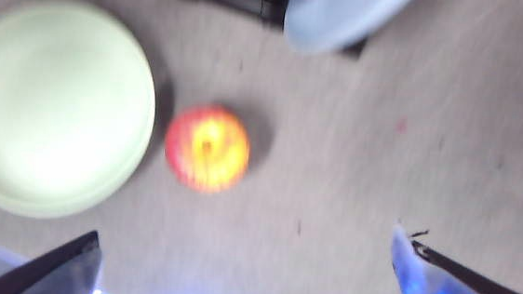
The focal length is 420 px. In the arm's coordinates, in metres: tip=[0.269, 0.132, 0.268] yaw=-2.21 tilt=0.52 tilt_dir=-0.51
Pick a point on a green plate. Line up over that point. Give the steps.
Green plate: pixel (50, 105)
Going straight down, the gripper lands at: (269, 231)
Offset right in the image ≈ -0.213 m
Offset up in the image ≈ 0.119 m
Image right, in the arm's axes = (cos(yaw), sin(yaw)) = (cos(-2.21), sin(-2.21)) = (-0.597, -0.803)
Image up, in the arm's axes = (-sin(yaw), cos(yaw)) = (0.803, -0.597)
Move = offset right × image right + offset up × image up = -0.213 × (-0.597, -0.803) + 0.119 × (0.803, -0.597) = (0.223, 0.100) m
Target = tip + move = (0.269, 0.132) + (0.223, 0.100) = (0.492, 0.232) m
Distance to move = √(0.223² + 0.100²) = 0.244 m
Already lined up (within 0.02 m)? 0.244 ≥ 0.02, so no
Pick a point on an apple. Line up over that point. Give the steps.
Apple: pixel (207, 149)
Going straight down, the gripper lands at: (269, 231)
Offset right in the image ≈ -0.049 m
Offset up in the image ≈ 0.066 m
Image right, in the arm's axes = (cos(yaw), sin(yaw)) = (cos(-2.21), sin(-2.21)) = (-0.597, -0.803)
Image up, in the arm's axes = (-sin(yaw), cos(yaw)) = (0.803, -0.597)
Move = offset right × image right + offset up × image up = -0.049 × (-0.597, -0.803) + 0.066 × (0.803, -0.597) = (0.082, 0.000) m
Target = tip + move = (0.269, 0.132) + (0.082, 0.000) = (0.351, 0.132) m
Distance to move = √(0.082² + 0.000²) = 0.082 m
Already lined up (within 0.02 m)? 0.082 ≥ 0.02, so no
